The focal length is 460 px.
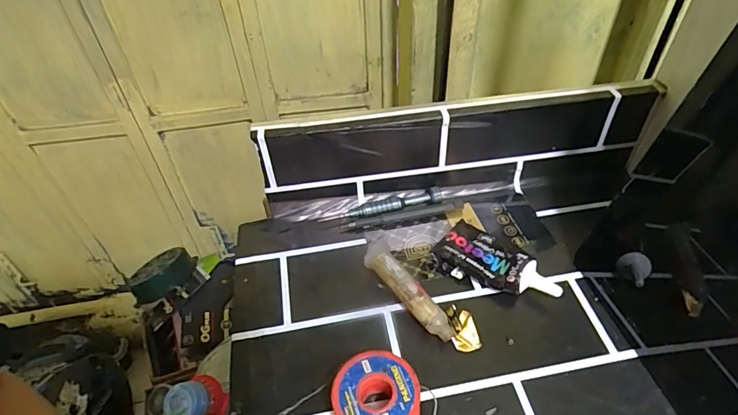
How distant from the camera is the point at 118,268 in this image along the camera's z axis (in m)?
1.219

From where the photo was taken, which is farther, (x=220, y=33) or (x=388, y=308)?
(x=220, y=33)

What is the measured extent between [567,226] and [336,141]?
0.717 ft

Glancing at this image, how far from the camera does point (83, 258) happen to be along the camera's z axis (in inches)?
46.40

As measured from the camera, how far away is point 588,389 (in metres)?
0.305

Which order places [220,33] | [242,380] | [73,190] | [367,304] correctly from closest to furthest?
[242,380] < [367,304] < [220,33] < [73,190]

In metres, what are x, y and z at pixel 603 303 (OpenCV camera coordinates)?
(0.183, 0.075, 0.352)

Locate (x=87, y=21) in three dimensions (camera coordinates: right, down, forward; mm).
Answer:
(-484, -320, 806)

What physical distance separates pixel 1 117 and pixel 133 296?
0.485 m

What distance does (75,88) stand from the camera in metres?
0.878

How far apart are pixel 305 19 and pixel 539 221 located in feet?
2.239

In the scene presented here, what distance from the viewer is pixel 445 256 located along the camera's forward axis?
1.222 feet

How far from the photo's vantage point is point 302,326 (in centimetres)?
34.7

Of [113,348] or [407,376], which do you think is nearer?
[407,376]

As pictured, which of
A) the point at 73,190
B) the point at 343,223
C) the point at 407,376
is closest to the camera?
the point at 407,376

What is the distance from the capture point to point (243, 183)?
3.612ft

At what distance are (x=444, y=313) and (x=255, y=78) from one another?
2.428 feet

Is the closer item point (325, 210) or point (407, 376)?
point (407, 376)

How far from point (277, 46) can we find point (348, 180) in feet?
2.011

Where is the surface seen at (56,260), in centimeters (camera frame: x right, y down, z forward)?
(-77.7, 13.1, 116.8)

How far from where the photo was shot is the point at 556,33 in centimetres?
79.6

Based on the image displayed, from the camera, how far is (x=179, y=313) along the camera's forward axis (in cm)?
108.8

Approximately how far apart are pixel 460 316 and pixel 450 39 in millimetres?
528
